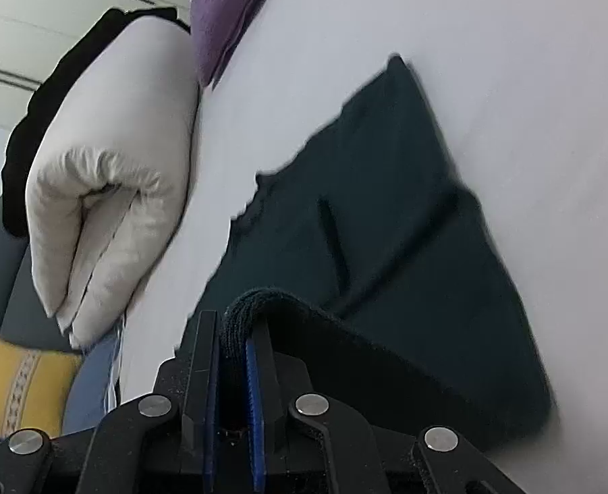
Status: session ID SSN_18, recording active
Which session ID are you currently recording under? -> Session SSN_18
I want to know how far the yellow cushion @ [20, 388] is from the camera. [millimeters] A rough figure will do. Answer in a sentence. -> Judging by eye, the yellow cushion @ [20, 388] is 1137 millimeters from the camera.
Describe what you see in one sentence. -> My gripper is pinching the edge of a dark green garment spread on a white surface, with a rolled-up pale duvet and some cushions nearby.
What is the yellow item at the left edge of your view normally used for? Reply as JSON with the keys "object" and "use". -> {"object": "cushion", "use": "supporting or comforting someone who is sitting or lying down"}
